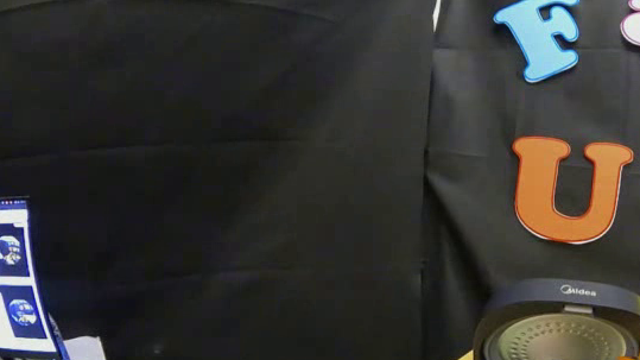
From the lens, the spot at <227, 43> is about 75.3 centimetres away.
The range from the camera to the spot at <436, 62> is 104.6 centimetres.
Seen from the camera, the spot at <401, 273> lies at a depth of 99.5 centimetres.
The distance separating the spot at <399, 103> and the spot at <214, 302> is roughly 70.8 centimetres.
